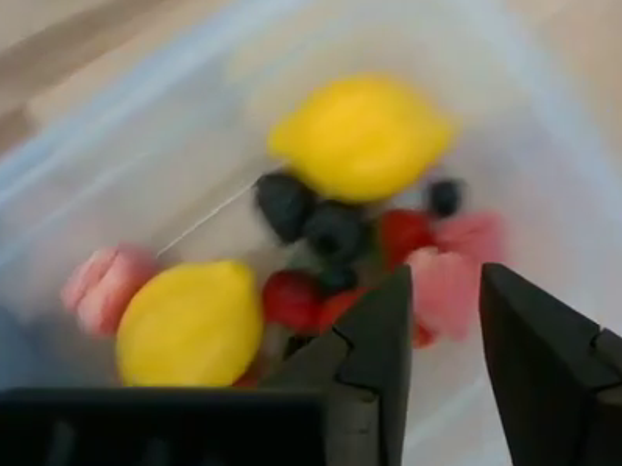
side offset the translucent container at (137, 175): Left by 11 centimeters.
